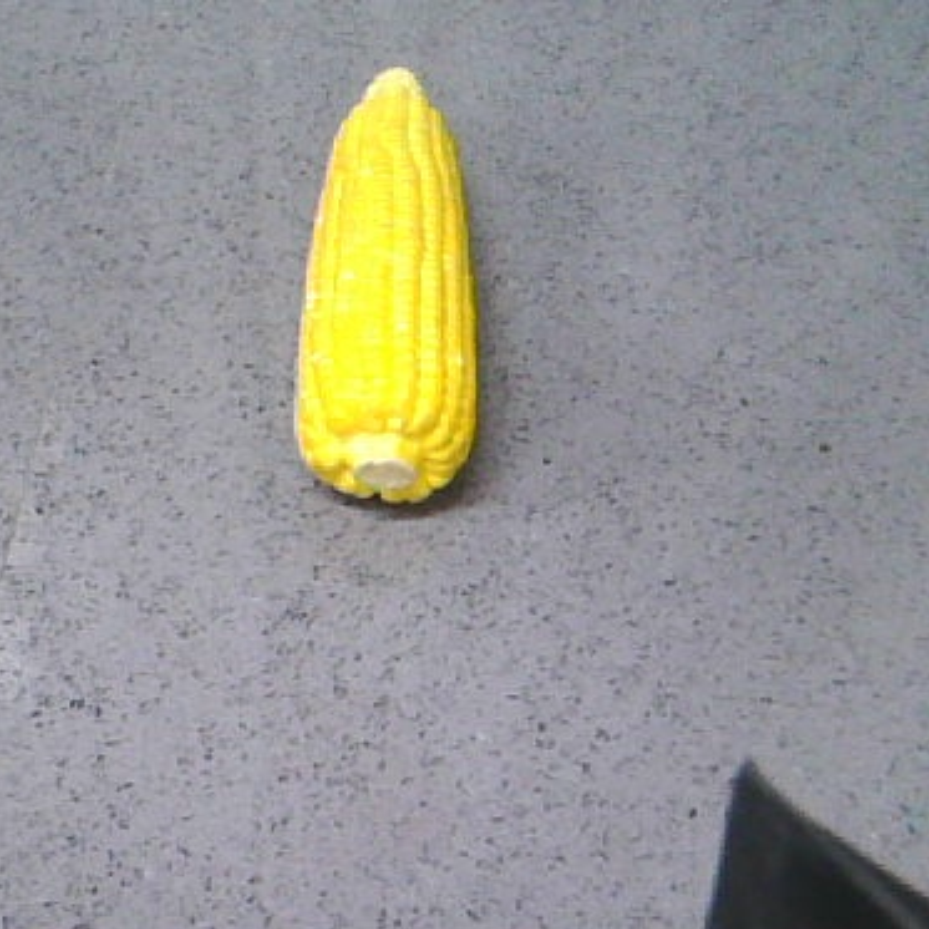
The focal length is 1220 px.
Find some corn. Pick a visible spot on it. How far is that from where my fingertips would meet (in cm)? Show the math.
Where the fingertips would meet: pixel (317, 905), depth ≈ 11.7 cm
Corn: pixel (384, 422), depth ≈ 32.9 cm
Forward = object depth − fingertip depth = 32.9 − 11.7 = 21.2 cm
Right of the fingertips ≈ 2.4 cm
Down from the fingertips ≈ -7.1 cm
Straight-line distance = √(forward² + right² + down²) = √(21.2² + 2.4² + (-7.1)²) = 22.5 cm
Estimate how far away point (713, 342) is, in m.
0.398
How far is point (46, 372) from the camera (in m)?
0.392
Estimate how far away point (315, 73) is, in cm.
48.5
